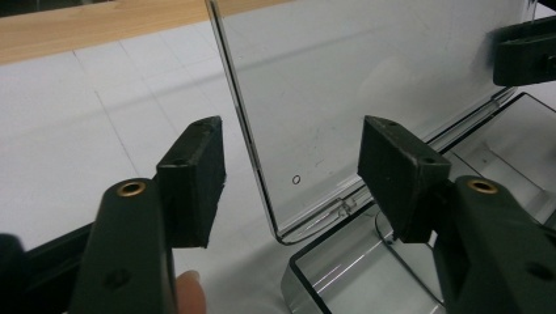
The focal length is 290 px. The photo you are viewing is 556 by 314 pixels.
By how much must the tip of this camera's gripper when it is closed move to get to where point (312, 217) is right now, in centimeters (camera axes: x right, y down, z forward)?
(0.9, 2.8, 0.2)

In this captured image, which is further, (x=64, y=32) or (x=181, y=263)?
(x=64, y=32)

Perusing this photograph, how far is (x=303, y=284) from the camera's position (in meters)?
0.092

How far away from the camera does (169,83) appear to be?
20.0 cm

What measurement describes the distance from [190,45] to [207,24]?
0.115ft

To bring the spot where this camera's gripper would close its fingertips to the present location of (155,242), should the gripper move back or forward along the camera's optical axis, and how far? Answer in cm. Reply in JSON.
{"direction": "back", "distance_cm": 4.9}

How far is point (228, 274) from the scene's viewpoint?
132 millimetres

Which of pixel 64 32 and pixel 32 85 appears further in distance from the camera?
pixel 64 32

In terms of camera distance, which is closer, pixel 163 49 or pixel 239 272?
pixel 239 272

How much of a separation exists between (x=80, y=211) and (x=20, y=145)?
58mm

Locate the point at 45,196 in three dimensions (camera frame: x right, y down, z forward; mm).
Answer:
(-117, 20, 141)

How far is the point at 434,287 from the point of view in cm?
14.0

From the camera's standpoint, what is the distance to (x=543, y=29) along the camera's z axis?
0.155 m

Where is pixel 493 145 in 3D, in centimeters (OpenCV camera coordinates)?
(15.7, -0.8, 20.5)

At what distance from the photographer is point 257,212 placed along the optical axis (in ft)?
0.498

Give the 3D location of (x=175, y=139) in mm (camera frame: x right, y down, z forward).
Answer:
(-63, -11, 173)

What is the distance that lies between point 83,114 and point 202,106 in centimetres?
7.2

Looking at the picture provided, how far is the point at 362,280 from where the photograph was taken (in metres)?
0.138

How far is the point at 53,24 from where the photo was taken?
0.246 m

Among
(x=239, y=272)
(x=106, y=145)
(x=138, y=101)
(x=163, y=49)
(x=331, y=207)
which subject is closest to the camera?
(x=331, y=207)

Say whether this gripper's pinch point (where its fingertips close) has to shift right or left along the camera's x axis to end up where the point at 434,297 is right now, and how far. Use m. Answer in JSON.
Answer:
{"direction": "right", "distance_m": 0.071}

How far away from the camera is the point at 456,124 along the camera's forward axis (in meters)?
0.153

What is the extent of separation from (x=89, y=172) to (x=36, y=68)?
3.96 inches

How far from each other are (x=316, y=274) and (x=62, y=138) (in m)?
0.160

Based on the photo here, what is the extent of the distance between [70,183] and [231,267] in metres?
0.096

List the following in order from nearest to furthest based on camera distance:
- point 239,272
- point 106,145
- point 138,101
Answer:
point 239,272, point 106,145, point 138,101

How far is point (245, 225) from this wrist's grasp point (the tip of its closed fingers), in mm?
60
